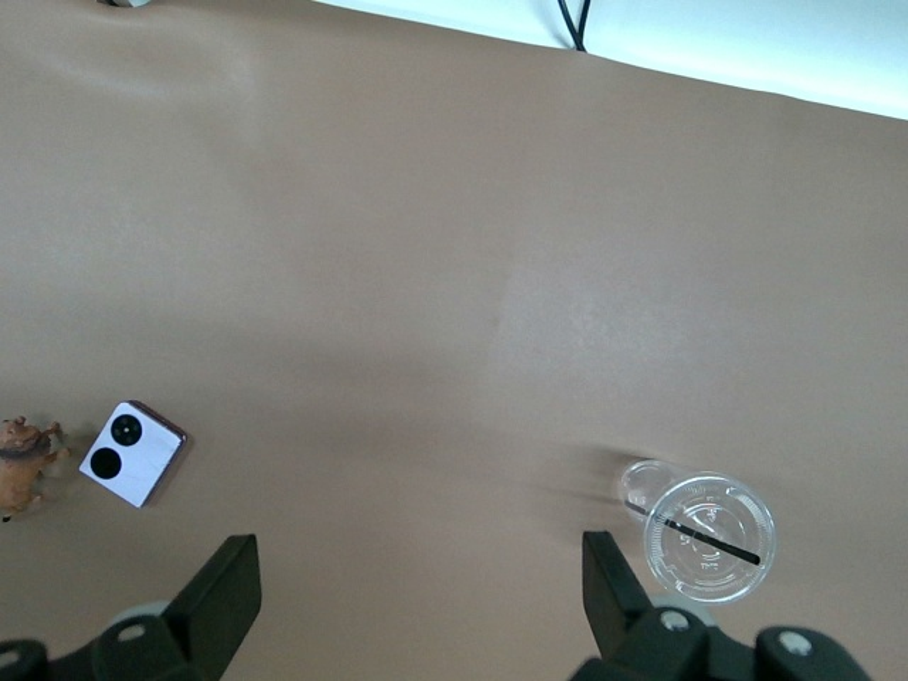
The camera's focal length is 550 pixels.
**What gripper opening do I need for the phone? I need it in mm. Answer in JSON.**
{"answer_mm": 77}

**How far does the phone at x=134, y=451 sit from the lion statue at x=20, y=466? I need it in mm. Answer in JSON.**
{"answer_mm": 98}

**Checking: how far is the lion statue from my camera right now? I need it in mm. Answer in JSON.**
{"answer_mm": 519}

